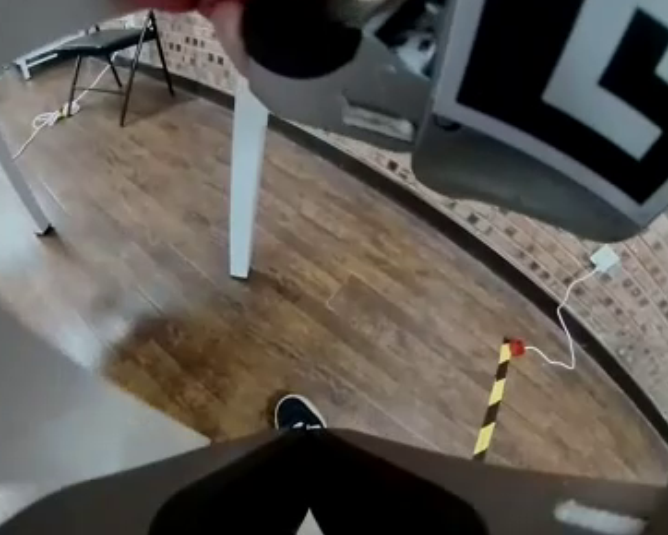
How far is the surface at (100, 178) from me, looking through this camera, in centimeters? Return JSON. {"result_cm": 87.6}
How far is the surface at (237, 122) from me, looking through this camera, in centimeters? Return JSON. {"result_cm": 44.1}
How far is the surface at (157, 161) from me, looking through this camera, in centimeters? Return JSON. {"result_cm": 100.8}
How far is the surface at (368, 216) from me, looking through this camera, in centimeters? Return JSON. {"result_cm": 114.0}
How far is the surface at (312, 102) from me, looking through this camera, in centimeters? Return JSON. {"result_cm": 7.8}
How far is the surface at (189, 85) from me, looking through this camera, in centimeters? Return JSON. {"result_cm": 141.1}
